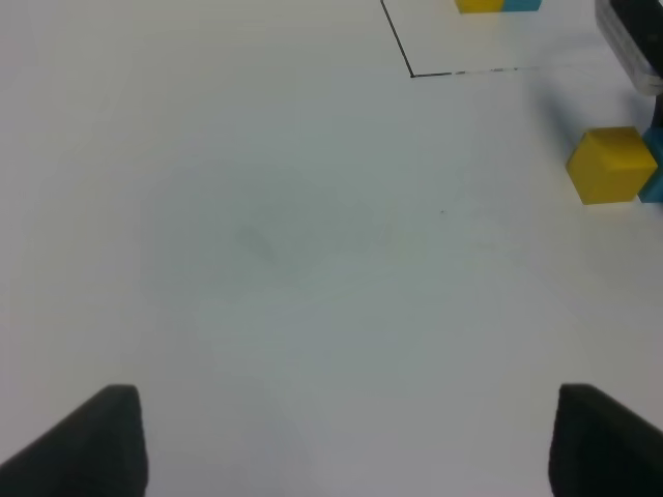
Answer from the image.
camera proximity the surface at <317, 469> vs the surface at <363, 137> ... The surface at <317, 469>
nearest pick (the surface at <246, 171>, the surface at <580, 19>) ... The surface at <246, 171>
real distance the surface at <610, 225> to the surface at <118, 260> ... 13.4 in
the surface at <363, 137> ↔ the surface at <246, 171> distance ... 3.8 in
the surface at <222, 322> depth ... 15.1 in
